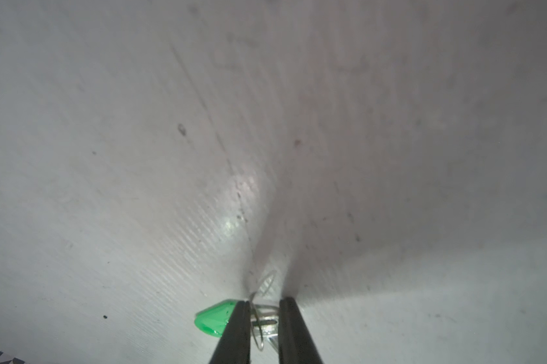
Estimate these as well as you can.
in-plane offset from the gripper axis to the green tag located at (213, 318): left by 0.9 inches / down by 1.0 inches
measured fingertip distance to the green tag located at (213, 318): 1.4 inches
